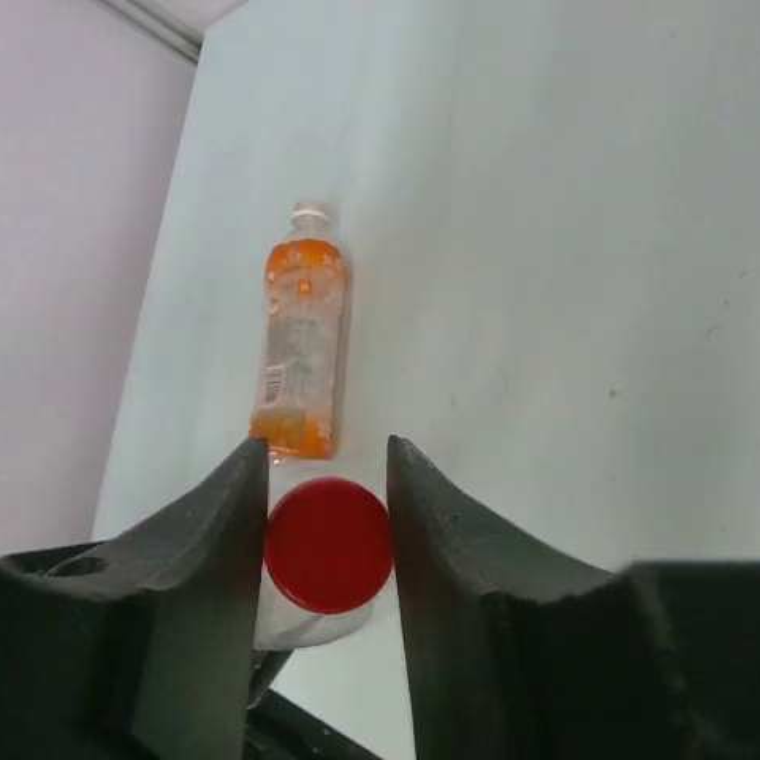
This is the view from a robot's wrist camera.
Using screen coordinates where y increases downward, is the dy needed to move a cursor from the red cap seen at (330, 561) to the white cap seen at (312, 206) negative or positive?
negative
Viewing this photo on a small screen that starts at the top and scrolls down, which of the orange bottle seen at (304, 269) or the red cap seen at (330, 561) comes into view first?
the orange bottle
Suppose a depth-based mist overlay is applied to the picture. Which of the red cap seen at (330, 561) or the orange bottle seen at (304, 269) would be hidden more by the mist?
the orange bottle
